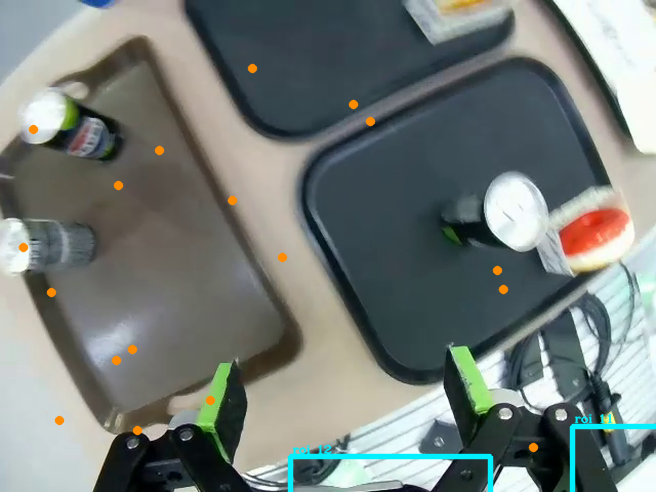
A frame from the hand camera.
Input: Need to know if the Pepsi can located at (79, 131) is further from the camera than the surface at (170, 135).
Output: no
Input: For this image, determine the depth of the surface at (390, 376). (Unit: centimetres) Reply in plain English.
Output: Approximately 37.2 cm.
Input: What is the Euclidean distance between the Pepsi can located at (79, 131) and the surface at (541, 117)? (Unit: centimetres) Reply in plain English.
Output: Best guess: 47.1 cm.
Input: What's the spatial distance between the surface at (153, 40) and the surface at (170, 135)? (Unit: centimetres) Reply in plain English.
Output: I'd say 12.7 cm.
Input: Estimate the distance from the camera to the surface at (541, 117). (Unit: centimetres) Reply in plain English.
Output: I'd say 35.0 cm.
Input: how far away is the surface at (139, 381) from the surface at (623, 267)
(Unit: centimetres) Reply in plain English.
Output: I'd say 76.9 cm.
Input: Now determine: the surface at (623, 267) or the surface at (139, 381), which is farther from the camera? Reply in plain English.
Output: The surface at (623, 267) is more distant.
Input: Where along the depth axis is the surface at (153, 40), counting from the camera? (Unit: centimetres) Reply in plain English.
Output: 34.7 cm, roughly.
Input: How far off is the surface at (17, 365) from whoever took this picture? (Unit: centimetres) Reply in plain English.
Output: Estimated at 37.9 cm.
